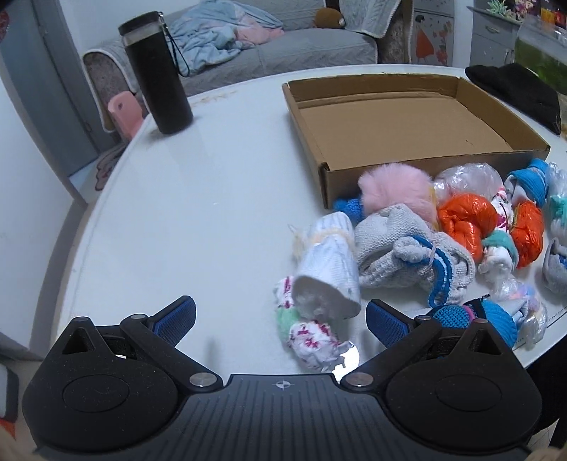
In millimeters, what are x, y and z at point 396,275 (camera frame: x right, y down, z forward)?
(75, 23, 163)

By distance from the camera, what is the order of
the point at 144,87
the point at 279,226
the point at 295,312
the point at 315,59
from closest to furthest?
the point at 295,312, the point at 279,226, the point at 144,87, the point at 315,59

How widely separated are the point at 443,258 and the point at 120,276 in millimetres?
286

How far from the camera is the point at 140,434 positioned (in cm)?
3.8

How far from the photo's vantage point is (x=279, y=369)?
16.5 centimetres

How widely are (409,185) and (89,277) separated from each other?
33.2 cm

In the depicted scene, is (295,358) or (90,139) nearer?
(295,358)

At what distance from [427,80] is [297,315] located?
45.0 cm

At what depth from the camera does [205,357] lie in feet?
0.581

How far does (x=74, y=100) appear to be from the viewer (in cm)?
127.7

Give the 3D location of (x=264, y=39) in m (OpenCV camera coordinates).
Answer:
(-0.097, -1.099, 1.134)

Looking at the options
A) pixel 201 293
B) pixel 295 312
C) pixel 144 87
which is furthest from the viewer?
pixel 144 87

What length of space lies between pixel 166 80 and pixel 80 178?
5.931ft

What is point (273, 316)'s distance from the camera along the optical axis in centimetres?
18.9

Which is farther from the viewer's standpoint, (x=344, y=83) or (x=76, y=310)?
(x=344, y=83)

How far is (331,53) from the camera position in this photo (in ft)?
3.308

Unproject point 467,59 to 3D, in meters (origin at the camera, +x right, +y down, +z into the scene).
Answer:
(1.204, -1.178, 1.084)

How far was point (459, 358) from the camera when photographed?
60 mm

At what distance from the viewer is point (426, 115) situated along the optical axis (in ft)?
1.074

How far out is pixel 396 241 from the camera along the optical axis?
15.5 cm

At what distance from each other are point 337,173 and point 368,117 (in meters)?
0.191

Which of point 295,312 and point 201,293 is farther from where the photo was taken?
point 201,293

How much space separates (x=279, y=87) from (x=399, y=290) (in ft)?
1.483
